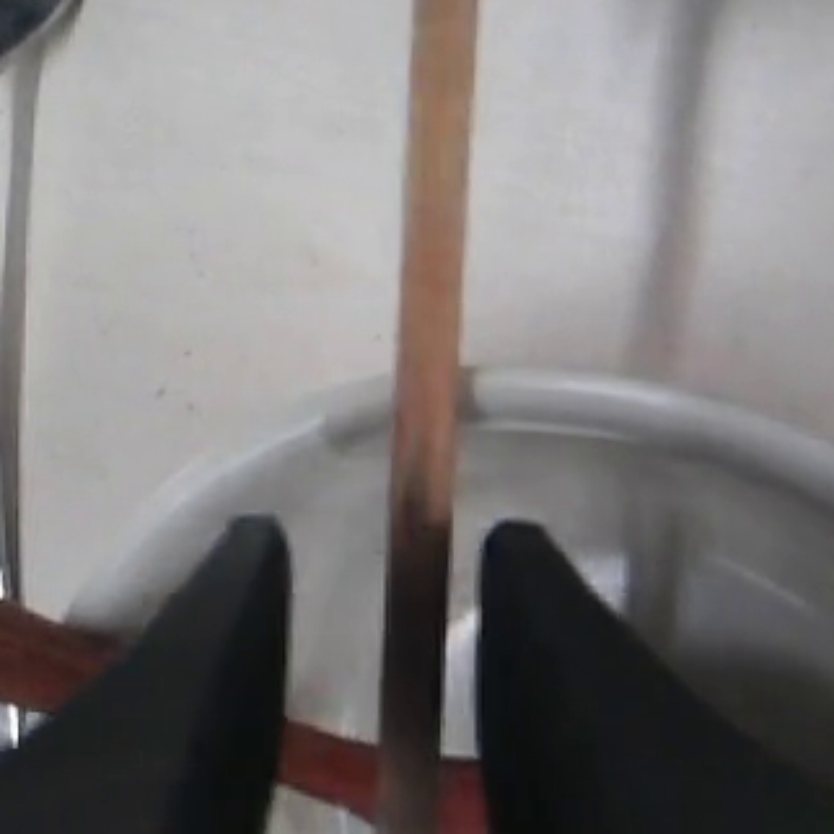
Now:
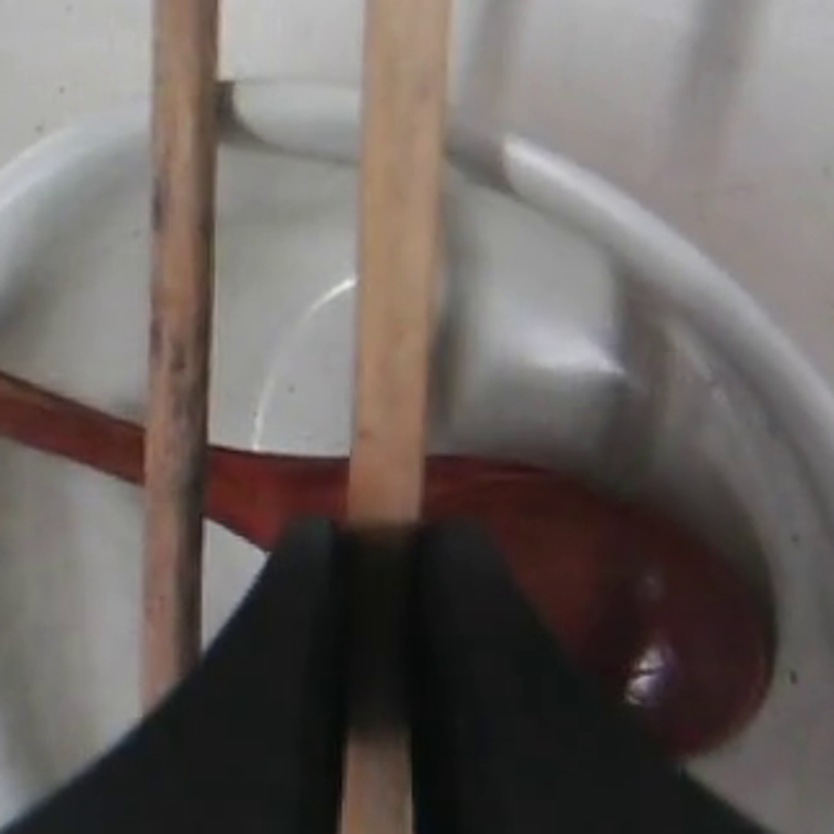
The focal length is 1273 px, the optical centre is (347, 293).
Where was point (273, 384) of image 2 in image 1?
hidden
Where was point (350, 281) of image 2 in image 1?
hidden
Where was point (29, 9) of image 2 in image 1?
[157, 273]
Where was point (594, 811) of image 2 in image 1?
on the gripper
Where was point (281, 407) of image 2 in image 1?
hidden
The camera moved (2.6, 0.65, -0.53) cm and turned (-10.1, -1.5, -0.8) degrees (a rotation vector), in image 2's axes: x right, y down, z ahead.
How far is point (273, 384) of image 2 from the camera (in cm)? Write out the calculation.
Match in image 1: hidden, so can't triangulate
Depth ~ 18.7 cm
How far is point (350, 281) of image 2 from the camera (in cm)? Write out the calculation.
Match in image 1: hidden, so can't triangulate
Depth ~ 17.9 cm
